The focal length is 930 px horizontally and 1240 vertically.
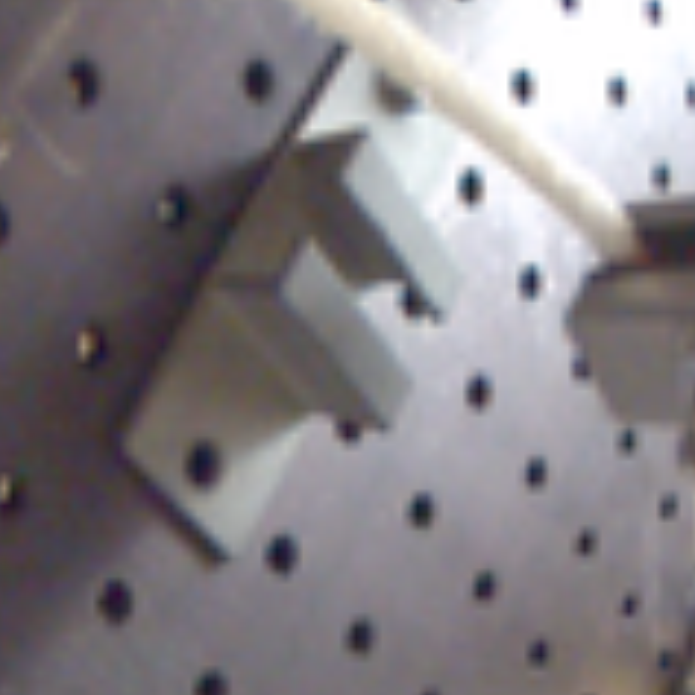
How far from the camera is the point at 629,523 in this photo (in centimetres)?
23.6

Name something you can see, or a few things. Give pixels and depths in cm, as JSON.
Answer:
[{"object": "fixture", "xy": [285, 356], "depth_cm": 16.3}]

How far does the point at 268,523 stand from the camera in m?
0.176

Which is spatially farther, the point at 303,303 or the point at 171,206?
the point at 171,206

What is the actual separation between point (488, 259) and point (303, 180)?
0.180 ft

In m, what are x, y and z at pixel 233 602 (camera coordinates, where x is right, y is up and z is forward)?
(-0.022, -0.036, 0.172)

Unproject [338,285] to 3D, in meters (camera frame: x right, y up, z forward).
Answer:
(-0.001, 0.007, 0.149)

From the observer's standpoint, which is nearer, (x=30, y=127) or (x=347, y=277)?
(x=30, y=127)

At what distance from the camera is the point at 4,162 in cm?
14.5

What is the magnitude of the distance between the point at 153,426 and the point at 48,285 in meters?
0.026

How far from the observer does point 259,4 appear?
169 millimetres

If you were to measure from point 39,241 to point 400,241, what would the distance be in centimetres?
6.1

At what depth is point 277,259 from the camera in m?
0.150

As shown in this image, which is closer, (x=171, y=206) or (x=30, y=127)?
(x=30, y=127)

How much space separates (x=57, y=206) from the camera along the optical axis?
0.151m

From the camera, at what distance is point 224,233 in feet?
0.551

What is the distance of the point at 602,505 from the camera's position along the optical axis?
22.9cm

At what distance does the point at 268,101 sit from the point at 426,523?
0.252 ft
